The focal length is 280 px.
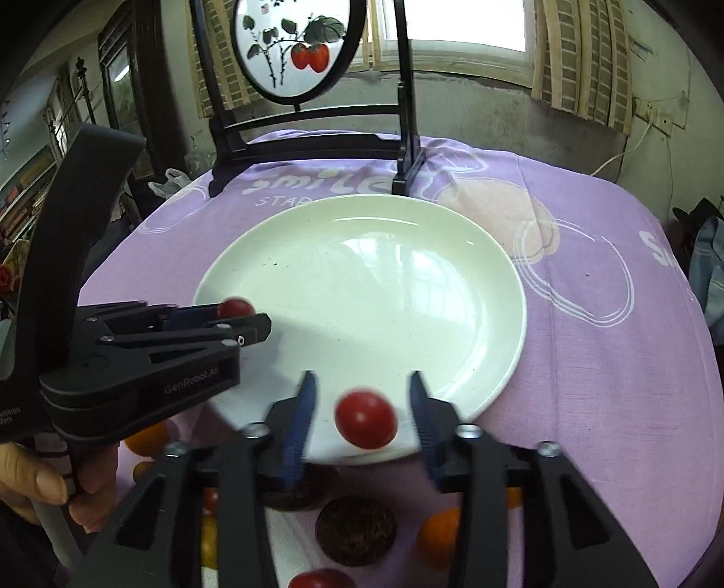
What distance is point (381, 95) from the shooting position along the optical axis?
2.535 feet

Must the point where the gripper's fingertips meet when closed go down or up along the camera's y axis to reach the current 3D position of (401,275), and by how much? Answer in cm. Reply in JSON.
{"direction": "up", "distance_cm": 6.4}

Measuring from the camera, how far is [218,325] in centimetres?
12.8

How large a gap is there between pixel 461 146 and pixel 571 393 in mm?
428

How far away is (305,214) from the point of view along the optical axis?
277mm

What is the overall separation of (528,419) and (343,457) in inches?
4.69

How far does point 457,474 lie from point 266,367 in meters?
0.155

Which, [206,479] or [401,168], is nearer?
[206,479]

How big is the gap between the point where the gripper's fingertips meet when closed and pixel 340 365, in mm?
57

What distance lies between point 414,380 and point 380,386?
0.062 metres

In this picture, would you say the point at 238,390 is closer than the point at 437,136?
Yes

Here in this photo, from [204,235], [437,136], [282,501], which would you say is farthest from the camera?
[437,136]

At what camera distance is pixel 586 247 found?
228mm

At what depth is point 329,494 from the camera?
0.135 meters

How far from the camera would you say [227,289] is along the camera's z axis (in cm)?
22.8

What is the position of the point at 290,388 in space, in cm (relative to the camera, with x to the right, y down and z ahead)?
(-4.8, 5.3, 17.5)

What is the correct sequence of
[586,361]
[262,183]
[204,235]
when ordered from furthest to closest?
[262,183]
[204,235]
[586,361]

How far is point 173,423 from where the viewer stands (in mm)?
166

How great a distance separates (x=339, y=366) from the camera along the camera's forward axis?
0.184 meters

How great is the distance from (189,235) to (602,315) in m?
0.491

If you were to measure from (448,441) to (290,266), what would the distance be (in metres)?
0.220

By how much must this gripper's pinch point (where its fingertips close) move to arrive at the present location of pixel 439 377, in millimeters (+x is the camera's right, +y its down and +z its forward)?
(47, 8, 40)

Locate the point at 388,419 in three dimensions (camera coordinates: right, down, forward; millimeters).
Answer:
(11, 47, 111)

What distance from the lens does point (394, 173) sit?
0.368 m

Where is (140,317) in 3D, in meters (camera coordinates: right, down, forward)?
(-0.134, 0.006, 0.129)

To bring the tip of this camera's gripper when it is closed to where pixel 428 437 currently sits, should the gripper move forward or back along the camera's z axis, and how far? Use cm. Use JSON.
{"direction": "back", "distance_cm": 4.6}

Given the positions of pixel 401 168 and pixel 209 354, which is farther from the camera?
pixel 401 168
